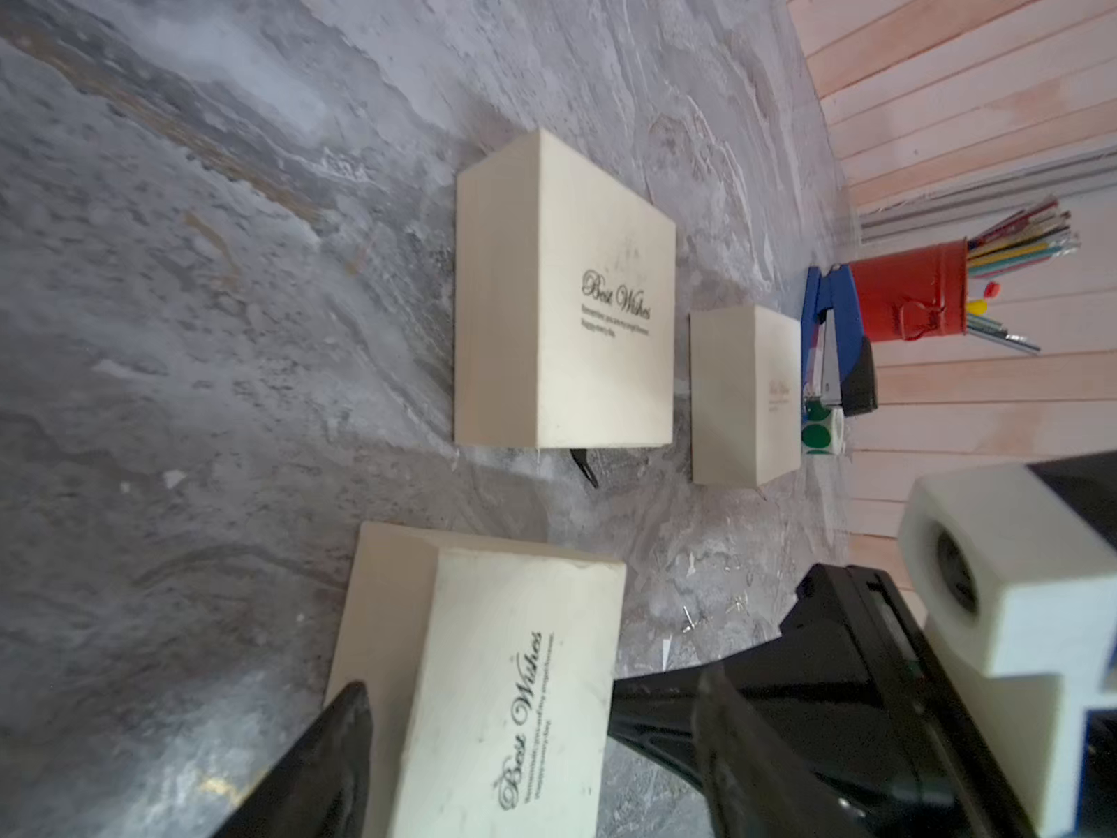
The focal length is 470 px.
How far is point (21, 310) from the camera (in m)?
0.079
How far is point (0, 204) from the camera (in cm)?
7.7
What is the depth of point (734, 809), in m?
0.080
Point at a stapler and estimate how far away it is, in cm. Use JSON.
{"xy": [836, 356], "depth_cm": 41.2}
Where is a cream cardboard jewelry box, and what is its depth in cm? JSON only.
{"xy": [478, 623], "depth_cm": 10.4}
